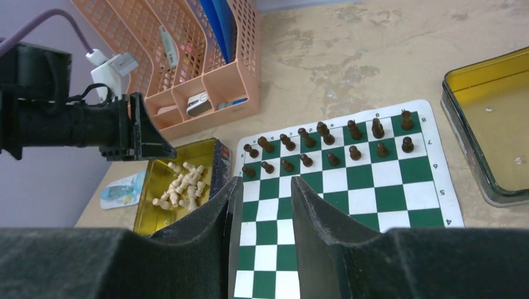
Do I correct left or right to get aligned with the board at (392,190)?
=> Right for the board.
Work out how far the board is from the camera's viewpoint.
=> Its depth is about 36.7 centimeters.
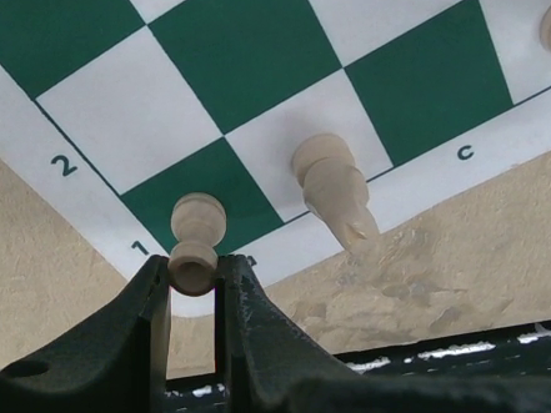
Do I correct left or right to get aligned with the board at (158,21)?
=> Left for the board at (158,21).
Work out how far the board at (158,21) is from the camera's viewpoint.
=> Its depth is about 13.2 centimeters.
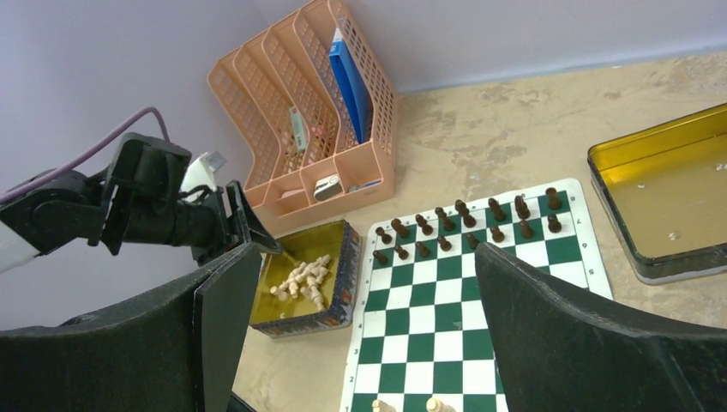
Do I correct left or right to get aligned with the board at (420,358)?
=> Right for the board.
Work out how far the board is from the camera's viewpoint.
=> Its depth is about 46.8 centimeters.
